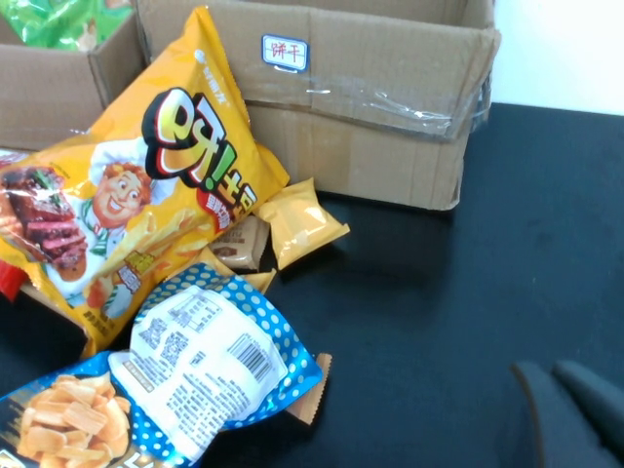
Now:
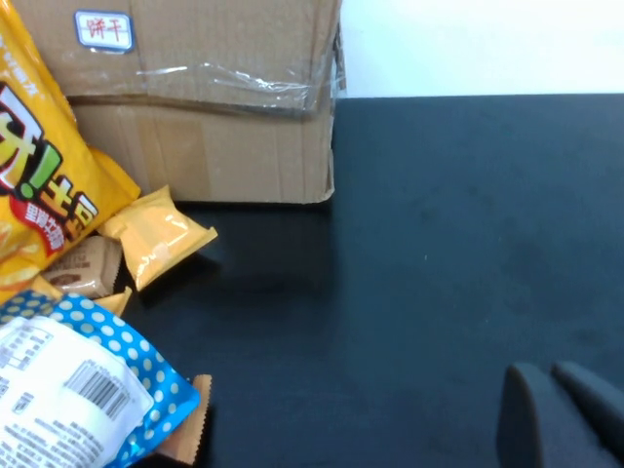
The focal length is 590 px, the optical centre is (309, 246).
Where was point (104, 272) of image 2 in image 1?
[254, 249]
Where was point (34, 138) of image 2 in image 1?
[218, 139]
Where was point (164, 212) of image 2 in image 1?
[308, 204]
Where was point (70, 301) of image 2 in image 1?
[236, 283]
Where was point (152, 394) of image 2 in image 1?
[287, 365]
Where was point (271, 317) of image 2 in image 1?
[386, 312]
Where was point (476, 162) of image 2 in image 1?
[603, 189]
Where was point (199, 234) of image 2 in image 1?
[334, 228]
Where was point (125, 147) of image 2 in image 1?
[283, 143]
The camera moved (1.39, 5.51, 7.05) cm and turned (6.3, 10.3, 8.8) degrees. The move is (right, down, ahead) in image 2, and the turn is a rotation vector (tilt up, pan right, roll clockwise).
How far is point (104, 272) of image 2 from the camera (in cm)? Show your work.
In image 1: (254, 249)
Lens distortion: small
With the camera's turn undone = (254, 249) rotated by (-6.3, -10.3, -8.8) degrees = (150, 332)
Shift in y = 332 - 272 = 60 px
Pixels from centre = 332 - 246 = 86 px
Depth = (focal length · move down - pixels from centre · move ahead) / shift = (590 · 5.51 - 86 · 7.05) / 60 = (3250.9 - 606.3) / 60 = 2644.6 / 60 = 44.1 cm
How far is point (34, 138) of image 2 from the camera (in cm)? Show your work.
In image 1: (218, 139)
Lens distortion: small
With the camera's turn undone = (218, 139) rotated by (-6.3, -10.3, -8.8) degrees = (96, 225)
Shift in y = 225 - 138 = 87 px
Pixels from centre = 225 - 246 = -21 px
Depth = (focal length · move down - pixels from centre · move ahead) / shift = (590 · 5.51 - (-21) · 7.05) / 87 = (3250.9 - (-148.05)) / 87 = 3398.95 / 87 = 39.1 cm
